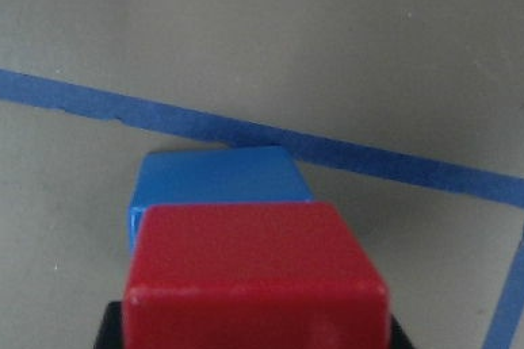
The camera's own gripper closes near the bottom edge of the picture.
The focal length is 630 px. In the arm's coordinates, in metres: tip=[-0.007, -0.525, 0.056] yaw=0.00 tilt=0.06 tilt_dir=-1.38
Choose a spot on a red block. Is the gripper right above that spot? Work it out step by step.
Red block: pixel (256, 319)
Going straight down, the gripper lands at: (231, 251)
Gap right in the picture ≈ -0.001 m
Gap up in the picture ≈ 0.025 m, after correcting for the viewing angle (in raw pixels, the point is below the landing spot)
Picture right, in the arm's axes = (cos(yaw), sin(yaw)) = (cos(0.00), sin(0.00)) = (1.000, 0.000)
Picture up, in the arm's axes = (-sin(yaw), cos(yaw)) = (0.000, 1.000)
Move = gap right × picture right + gap up × picture up = -0.001 × (1.000, 0.000) + 0.025 × (0.000, 1.000) = (-0.001, 0.025) m
Goal = tip + move = (-0.007, -0.525) + (-0.001, 0.025) = (-0.008, -0.500) m
Length of the move = √((-0.001)² + 0.025²) = 0.025 m
Lined up (within 0.02 m)? 0.025 ≥ 0.02, so no
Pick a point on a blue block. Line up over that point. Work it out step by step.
Blue block: pixel (238, 175)
Going straight down, the gripper lands at: (231, 251)
Gap right in the picture ≈ 0.000 m
Gap up in the picture ≈ 0.035 m
Picture right, in the arm's axes = (cos(yaw), sin(yaw)) = (cos(0.00), sin(0.00)) = (1.000, 0.000)
Picture up, in the arm's axes = (-sin(yaw), cos(yaw)) = (0.000, 1.000)
Move = gap right × picture right + gap up × picture up = 0.000 × (1.000, 0.000) + 0.035 × (0.000, 1.000) = (0.000, 0.035) m
Goal = tip + move = (-0.007, -0.525) + (0.000, 0.035) = (-0.007, -0.490) m
Length of the move = √(0.000² + 0.035²) = 0.035 m
Lined up already (within 0.02 m)? 0.035 ≥ 0.02, so no
